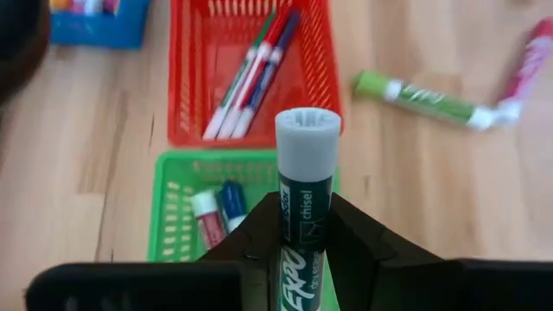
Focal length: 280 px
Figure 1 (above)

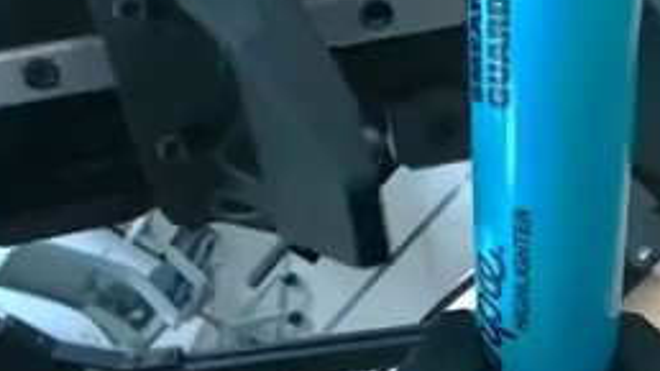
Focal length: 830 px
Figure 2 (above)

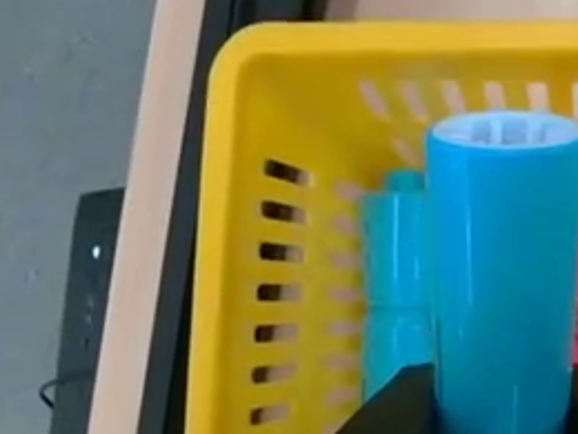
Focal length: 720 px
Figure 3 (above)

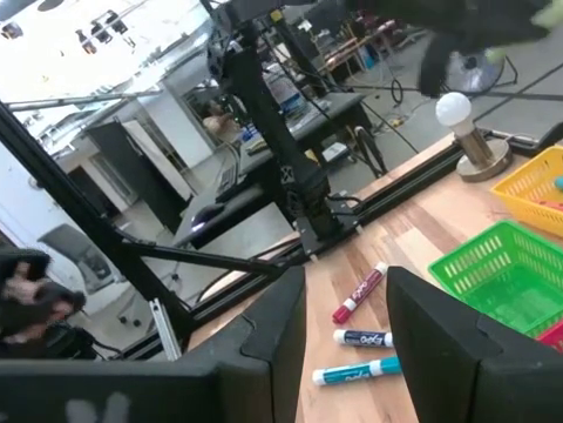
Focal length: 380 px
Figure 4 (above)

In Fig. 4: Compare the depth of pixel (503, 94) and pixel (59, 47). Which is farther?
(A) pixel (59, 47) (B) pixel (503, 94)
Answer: (A)
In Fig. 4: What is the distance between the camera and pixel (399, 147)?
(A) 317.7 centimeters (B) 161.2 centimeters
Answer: (A)
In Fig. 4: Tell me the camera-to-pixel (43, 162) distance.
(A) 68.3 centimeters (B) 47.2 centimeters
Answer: (A)
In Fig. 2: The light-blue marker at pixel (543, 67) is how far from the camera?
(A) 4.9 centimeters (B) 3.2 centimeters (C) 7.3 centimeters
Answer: (C)
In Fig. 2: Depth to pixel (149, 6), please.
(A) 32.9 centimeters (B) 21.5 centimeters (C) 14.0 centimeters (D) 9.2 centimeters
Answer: (C)
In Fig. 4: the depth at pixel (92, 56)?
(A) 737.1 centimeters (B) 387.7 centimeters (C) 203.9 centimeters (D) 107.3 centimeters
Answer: (B)
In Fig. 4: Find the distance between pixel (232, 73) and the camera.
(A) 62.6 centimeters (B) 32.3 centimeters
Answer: (A)
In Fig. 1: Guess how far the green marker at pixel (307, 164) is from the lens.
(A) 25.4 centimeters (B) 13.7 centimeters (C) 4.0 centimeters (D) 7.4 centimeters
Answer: (D)
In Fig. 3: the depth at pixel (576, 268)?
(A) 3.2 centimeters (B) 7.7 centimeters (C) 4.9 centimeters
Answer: (B)
